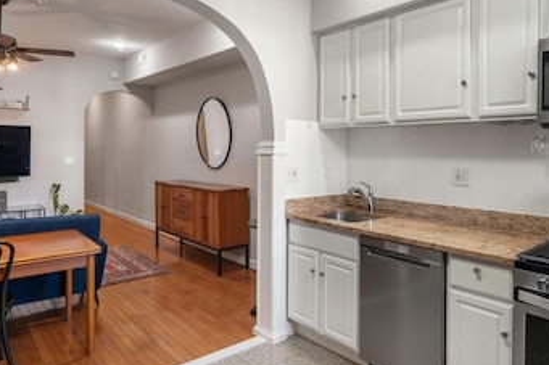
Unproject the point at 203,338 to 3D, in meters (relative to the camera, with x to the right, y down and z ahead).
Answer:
(-0.47, 1.12, 3.34)

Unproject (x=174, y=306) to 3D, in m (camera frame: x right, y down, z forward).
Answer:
(-0.81, 1.06, 4.03)

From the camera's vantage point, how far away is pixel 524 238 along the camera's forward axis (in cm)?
214

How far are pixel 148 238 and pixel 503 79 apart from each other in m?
5.91

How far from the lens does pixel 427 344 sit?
7.17ft

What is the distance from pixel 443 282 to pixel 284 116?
5.42ft

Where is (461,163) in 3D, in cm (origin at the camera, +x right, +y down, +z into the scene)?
(123, -13, 260)

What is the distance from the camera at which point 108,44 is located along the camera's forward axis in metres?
6.30

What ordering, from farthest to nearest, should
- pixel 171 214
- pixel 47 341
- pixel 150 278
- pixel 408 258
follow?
pixel 171 214 → pixel 150 278 → pixel 47 341 → pixel 408 258

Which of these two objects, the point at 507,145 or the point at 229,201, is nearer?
the point at 507,145

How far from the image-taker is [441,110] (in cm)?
235

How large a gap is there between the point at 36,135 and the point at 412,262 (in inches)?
248

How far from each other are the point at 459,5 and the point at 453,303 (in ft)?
5.37

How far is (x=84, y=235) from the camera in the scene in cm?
392

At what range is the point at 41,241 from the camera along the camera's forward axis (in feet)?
11.6

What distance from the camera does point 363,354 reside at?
2.60 meters

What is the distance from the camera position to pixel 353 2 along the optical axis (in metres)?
2.84

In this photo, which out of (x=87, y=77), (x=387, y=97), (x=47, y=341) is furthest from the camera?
(x=87, y=77)

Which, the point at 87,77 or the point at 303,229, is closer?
the point at 303,229

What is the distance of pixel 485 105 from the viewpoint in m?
2.11

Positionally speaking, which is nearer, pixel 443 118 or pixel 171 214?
pixel 443 118

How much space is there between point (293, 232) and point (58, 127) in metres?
5.18

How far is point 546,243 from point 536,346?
0.49 metres
